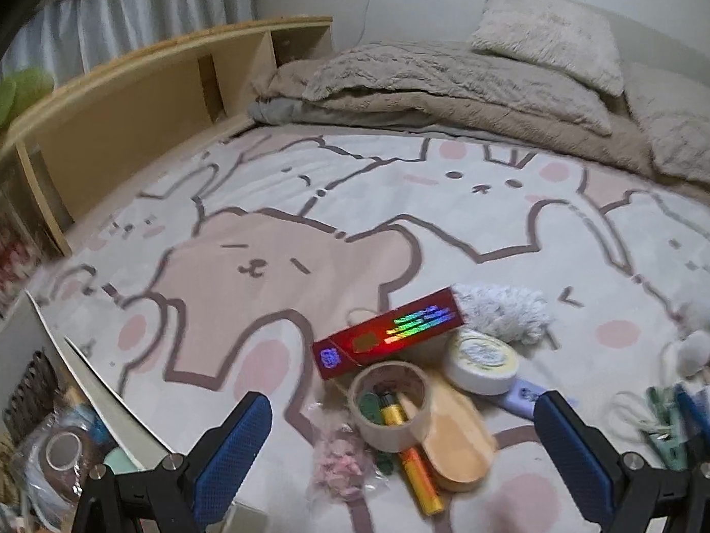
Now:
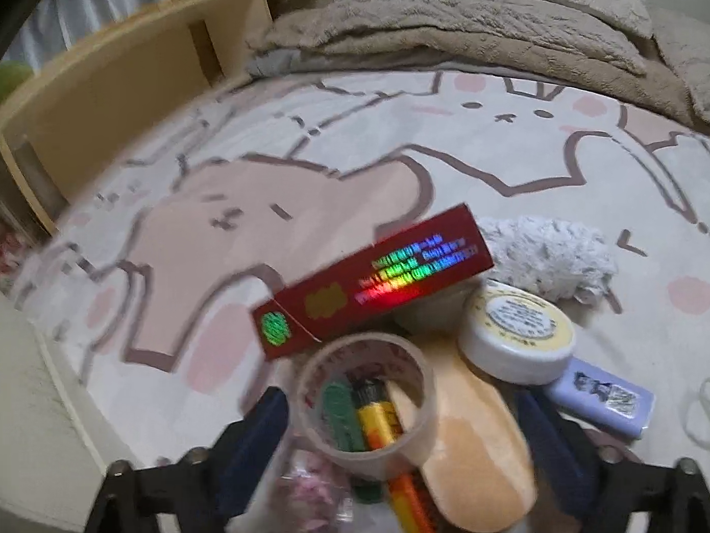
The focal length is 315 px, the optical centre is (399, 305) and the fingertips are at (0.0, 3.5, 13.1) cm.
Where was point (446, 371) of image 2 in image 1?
[435, 385]
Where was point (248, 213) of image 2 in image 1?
[272, 264]
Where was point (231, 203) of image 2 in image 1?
[255, 253]
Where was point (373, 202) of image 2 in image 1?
[376, 265]
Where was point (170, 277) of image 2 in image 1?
[206, 313]
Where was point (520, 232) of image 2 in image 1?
[484, 297]
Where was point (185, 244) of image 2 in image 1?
[216, 285]
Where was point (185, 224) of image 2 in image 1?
[215, 268]
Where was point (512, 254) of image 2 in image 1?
[478, 312]
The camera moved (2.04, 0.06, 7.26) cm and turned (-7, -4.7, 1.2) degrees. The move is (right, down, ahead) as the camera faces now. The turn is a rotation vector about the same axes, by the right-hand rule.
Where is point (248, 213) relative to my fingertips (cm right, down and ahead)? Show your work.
Match in image 1: (272, 264)
Lens distortion: too large to triangulate
Depth ≈ 24.0 cm
Right of the camera ≈ -13.0 cm
Down from the camera ≈ -7.8 cm
From the fingertips = (right, down, depth) − fingertips = (-13.0, -7.8, 24.0) − (0.0, 3.5, 13.1) = (-13.0, -11.3, 10.9) cm
Between the fingers? no
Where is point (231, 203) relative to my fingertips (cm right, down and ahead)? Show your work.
Match in image 1: (255, 253)
Lens distortion: too large to triangulate
Depth ≈ 25.2 cm
Right of the camera ≈ -15.6 cm
Down from the camera ≈ -9.4 cm
From the fingertips = (right, down, depth) − fingertips = (-15.6, -9.4, 25.2) − (0.0, 3.5, 13.1) = (-15.6, -12.9, 12.1) cm
Between the fingers? no
